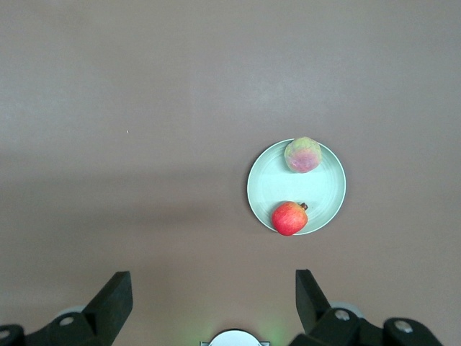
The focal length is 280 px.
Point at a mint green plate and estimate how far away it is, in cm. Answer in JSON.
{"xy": [272, 185], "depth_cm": 64.7}
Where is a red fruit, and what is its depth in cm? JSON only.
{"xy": [289, 216], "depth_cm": 60.6}
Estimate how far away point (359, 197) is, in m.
0.655
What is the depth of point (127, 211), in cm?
66.6
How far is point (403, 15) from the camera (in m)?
0.586
